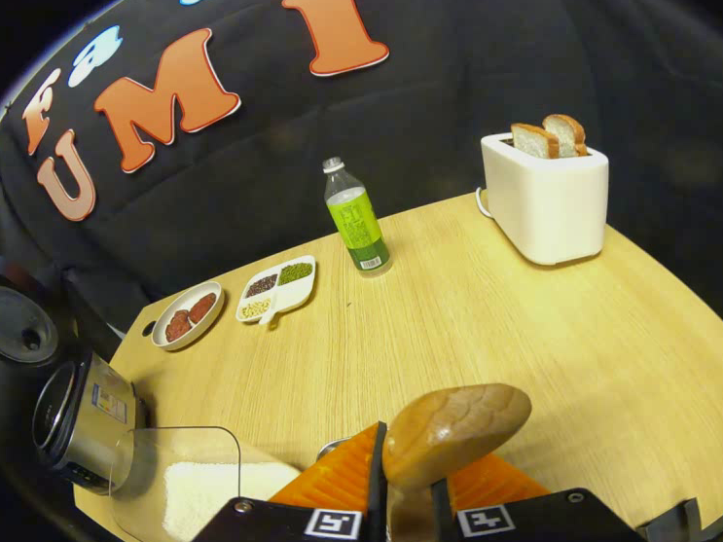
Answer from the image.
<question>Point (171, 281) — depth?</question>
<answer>Approximately 82.7 centimeters.</answer>
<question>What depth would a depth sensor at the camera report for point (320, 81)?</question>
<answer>Approximately 52.3 centimeters.</answer>
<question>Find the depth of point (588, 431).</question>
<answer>Approximately 17.7 centimeters.</answer>
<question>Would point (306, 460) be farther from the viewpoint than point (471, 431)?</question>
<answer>Yes.</answer>
